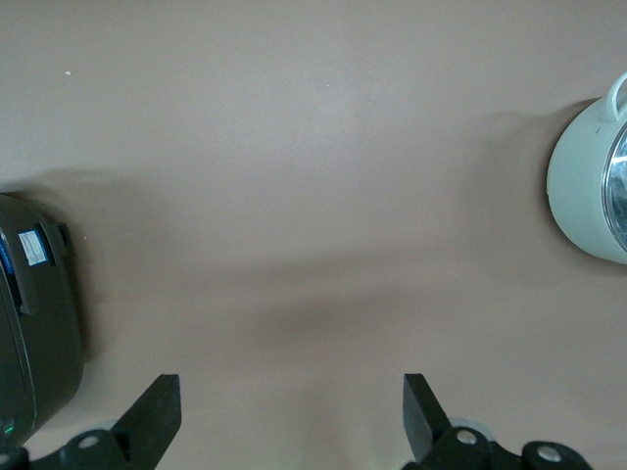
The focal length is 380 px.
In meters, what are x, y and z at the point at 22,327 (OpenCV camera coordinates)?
(-0.364, 0.109, 0.465)

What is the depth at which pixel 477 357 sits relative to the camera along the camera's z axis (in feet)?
2.03

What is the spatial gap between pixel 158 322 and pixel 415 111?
519 millimetres

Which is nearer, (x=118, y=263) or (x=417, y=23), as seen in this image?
(x=417, y=23)

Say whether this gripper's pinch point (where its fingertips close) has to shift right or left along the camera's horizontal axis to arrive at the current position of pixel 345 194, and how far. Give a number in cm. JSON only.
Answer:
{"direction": "right", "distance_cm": 5.4}

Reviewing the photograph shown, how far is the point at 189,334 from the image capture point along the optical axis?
61.7 cm

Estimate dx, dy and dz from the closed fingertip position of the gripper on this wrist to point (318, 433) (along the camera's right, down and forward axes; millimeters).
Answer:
(14, 270, 481)

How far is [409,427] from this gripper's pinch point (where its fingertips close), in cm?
5.1

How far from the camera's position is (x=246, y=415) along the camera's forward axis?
0.64 meters

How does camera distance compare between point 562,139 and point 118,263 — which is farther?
point 118,263

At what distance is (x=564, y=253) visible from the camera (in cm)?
58.6

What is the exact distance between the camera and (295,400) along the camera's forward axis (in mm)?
636

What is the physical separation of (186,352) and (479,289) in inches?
19.08

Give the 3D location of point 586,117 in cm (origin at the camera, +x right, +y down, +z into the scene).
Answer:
(35.9, -16.3, 50.1)

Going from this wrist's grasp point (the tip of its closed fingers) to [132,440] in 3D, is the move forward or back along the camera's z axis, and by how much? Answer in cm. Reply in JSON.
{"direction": "back", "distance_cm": 4.8}

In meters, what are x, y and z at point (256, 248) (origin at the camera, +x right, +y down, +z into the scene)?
(-0.094, 0.014, 0.590)

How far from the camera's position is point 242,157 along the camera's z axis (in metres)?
0.57

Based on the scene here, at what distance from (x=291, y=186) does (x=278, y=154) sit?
0.168 ft

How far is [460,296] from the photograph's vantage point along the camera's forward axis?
1.969ft

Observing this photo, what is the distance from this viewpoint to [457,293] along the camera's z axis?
599 millimetres

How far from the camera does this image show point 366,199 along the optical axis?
574mm

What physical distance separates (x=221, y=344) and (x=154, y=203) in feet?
0.82

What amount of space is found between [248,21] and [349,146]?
226 mm

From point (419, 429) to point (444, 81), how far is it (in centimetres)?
52.8
